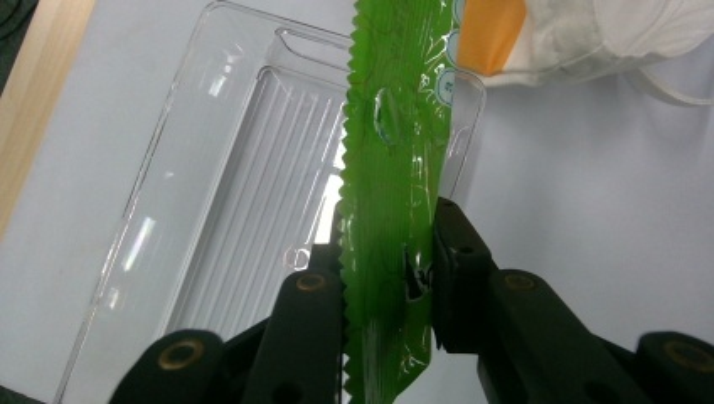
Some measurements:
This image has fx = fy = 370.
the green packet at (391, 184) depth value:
84 millimeters.
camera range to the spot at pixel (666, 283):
237 millimeters.
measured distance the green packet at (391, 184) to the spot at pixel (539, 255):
201 millimeters.
